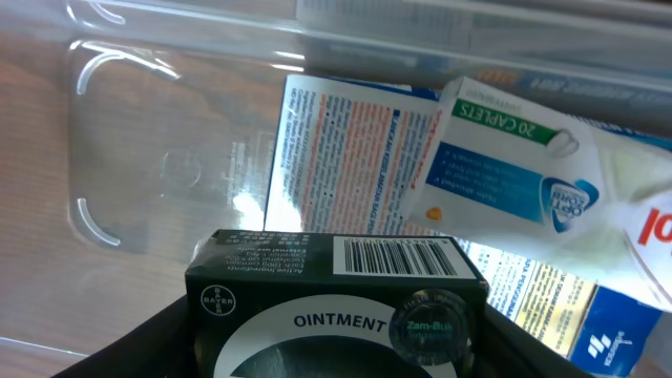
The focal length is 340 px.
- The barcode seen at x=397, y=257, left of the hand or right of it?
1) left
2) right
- 2
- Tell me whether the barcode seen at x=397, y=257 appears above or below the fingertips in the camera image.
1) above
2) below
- 1
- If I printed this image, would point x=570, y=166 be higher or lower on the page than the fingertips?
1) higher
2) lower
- 1
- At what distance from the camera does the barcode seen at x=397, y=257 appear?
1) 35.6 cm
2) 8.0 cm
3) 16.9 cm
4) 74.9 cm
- 2
